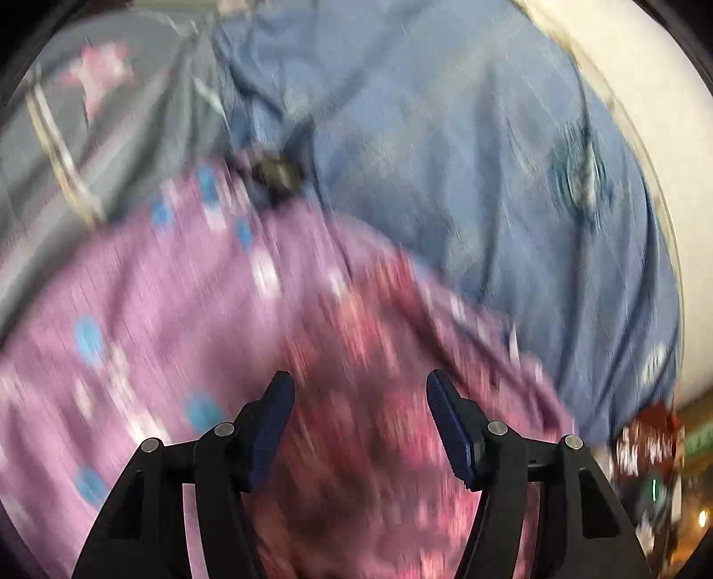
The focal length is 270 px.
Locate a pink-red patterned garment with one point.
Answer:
(370, 321)

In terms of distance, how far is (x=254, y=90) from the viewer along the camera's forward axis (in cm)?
20.2

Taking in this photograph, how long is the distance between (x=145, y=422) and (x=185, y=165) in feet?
0.666

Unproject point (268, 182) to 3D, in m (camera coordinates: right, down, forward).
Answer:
(-0.083, -0.111, 0.223)

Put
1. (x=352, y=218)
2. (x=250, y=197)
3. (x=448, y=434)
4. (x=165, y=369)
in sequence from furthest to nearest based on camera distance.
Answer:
(x=352, y=218)
(x=250, y=197)
(x=165, y=369)
(x=448, y=434)

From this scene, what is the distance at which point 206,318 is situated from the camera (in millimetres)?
139

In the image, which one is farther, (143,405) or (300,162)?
(300,162)

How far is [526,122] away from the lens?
201mm

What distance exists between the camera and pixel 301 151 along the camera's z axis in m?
0.243

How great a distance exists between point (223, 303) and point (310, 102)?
211 millimetres

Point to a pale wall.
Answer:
(646,89)

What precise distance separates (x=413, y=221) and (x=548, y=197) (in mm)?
161

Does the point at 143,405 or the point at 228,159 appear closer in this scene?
the point at 143,405

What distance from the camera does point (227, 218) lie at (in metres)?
0.177

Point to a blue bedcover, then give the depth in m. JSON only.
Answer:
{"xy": [446, 156], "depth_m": 0.229}

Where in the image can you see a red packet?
[651, 432]

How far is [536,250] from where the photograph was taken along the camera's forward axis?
260 mm

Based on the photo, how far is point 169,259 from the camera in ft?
0.440

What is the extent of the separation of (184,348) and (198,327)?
15mm

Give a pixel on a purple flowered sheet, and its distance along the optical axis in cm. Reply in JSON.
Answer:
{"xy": [134, 290], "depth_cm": 11.7}

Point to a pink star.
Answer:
(103,76)

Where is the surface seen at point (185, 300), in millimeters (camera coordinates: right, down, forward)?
(-99, -2, 134)

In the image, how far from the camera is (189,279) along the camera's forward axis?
13.9 centimetres
